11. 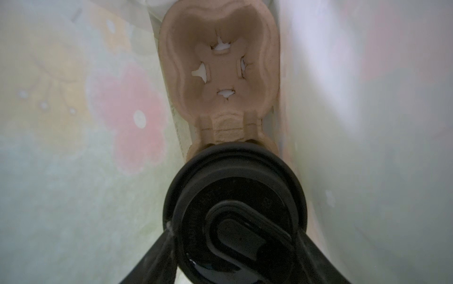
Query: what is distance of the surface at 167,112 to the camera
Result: 150 mm
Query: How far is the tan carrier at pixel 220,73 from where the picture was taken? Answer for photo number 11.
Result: 172 mm
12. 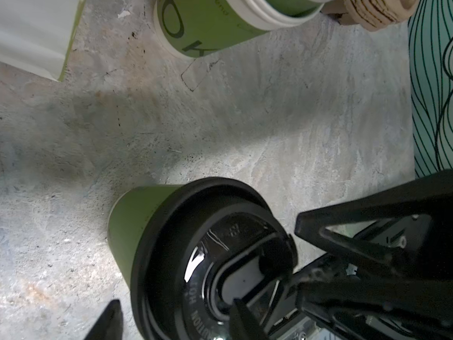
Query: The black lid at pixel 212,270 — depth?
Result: 113 mm
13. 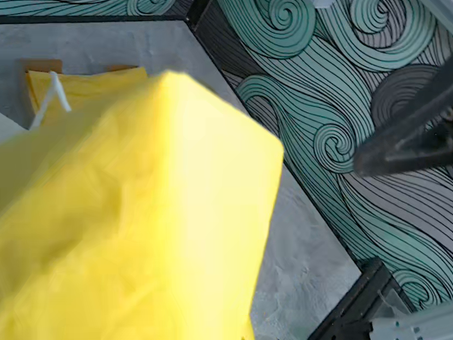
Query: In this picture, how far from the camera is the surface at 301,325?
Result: 630 mm
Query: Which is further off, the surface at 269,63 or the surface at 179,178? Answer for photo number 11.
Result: the surface at 269,63
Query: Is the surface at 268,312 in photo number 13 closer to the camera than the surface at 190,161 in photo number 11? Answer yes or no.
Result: no
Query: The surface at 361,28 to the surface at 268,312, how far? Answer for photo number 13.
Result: 532 mm
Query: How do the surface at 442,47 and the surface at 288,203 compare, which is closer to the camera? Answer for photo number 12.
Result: the surface at 288,203
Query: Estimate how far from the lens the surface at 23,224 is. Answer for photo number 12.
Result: 166 mm
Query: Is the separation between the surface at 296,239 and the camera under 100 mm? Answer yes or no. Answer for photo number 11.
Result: yes
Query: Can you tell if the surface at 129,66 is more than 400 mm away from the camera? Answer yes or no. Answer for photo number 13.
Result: yes
